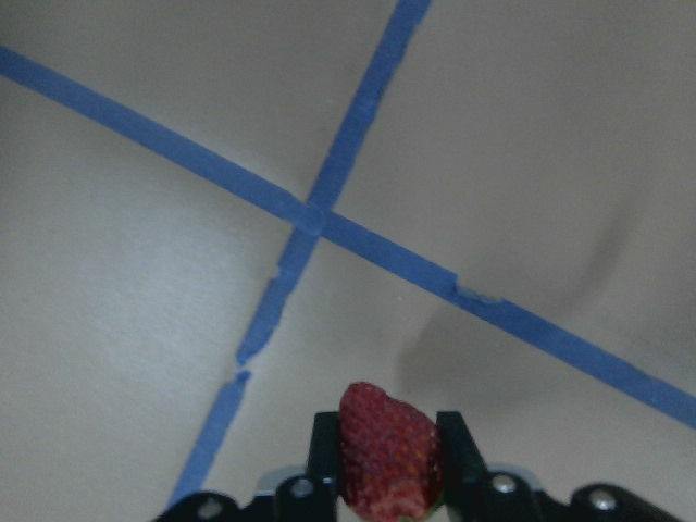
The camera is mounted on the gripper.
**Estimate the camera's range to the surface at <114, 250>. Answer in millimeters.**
192mm

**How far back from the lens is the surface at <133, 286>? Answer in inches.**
7.6in

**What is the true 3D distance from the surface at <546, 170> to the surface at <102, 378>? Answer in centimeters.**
18.3cm

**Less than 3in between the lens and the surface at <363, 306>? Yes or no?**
no

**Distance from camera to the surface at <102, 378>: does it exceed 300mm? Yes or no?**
no

